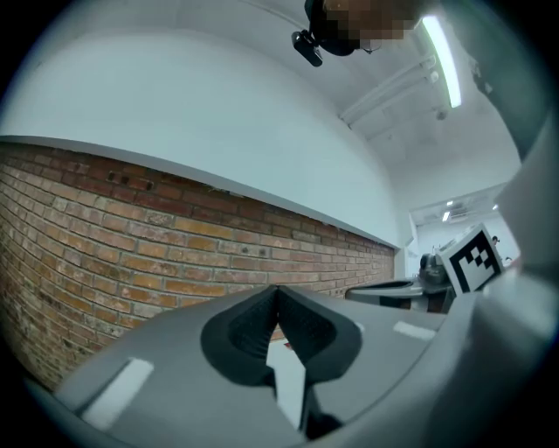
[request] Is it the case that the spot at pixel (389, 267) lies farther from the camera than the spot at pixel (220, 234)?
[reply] Yes.
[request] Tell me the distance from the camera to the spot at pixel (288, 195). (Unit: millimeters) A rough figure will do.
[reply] ~558 millimetres.
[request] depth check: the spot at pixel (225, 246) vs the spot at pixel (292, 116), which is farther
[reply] The spot at pixel (292, 116).
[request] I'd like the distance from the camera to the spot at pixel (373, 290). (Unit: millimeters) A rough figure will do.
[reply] ~138 millimetres.
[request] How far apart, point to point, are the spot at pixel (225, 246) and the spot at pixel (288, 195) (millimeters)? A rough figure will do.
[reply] ~340 millimetres.
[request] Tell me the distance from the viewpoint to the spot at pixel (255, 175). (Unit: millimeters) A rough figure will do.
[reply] ~488 millimetres.
